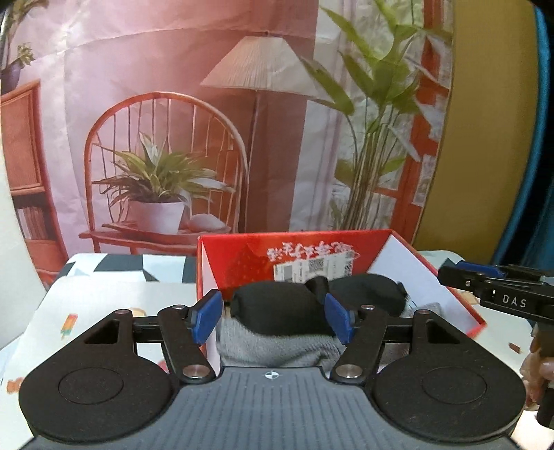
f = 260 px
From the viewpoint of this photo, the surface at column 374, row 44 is 42.4 cm away.
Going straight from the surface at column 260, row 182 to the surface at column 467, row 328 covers 48.2 cm.
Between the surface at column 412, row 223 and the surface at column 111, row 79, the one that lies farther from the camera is the surface at column 412, row 223.
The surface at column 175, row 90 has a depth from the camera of 43.8 cm.
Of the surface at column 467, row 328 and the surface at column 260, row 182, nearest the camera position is the surface at column 467, row 328.
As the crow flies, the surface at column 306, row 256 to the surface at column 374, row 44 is 48.4 cm.
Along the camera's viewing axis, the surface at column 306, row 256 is 36.5 cm out.
